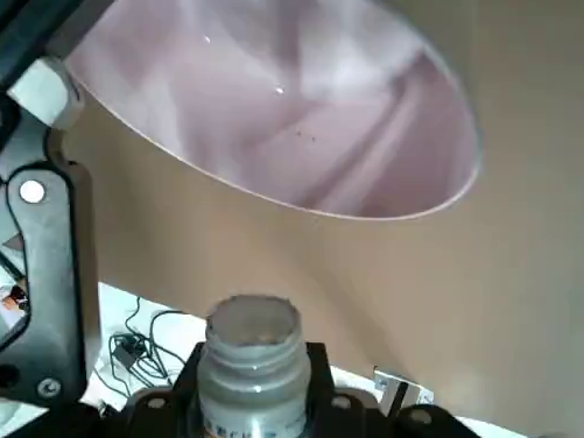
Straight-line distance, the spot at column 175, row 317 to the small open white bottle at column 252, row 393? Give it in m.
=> About 0.709 m apart.
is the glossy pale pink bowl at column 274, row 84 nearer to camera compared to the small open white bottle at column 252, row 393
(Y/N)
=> N
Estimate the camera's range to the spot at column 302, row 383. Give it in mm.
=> It's about 122 mm away.
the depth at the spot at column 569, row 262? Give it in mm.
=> 368 mm from the camera.
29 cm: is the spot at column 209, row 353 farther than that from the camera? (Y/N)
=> N
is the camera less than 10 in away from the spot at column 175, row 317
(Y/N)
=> N
